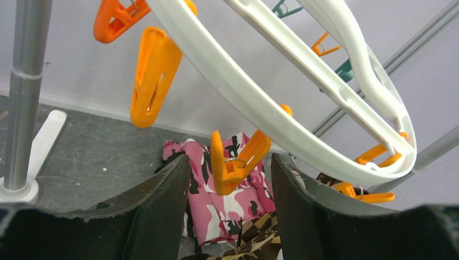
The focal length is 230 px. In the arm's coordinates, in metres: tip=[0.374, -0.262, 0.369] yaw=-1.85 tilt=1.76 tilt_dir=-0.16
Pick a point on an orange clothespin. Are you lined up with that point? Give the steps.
Orange clothespin: pixel (231, 169)
Where the gripper would land, going straight down: (230, 160)
Error right in the image ~ 0.001 m
Error up in the image ~ -0.009 m
Image right, in the arm's axes = (cos(yaw), sin(yaw)) = (cos(-1.85), sin(-1.85)) = (-0.276, -0.961)
Image up, in the arm's axes = (-sin(yaw), cos(yaw)) = (0.961, -0.276)
Move = error right * image right + error up * image up = 0.001 * (-0.276, -0.961) + (-0.009) * (0.961, -0.276) = (-0.009, 0.002) m
New position = tip + move = (0.374, -0.262) + (-0.009, 0.002) = (0.365, -0.260) m
Distance to move = sqrt((-0.009)**2 + 0.002**2) = 0.009 m
Lined up (within 0.02 m)? 0.009 < 0.02, so yes
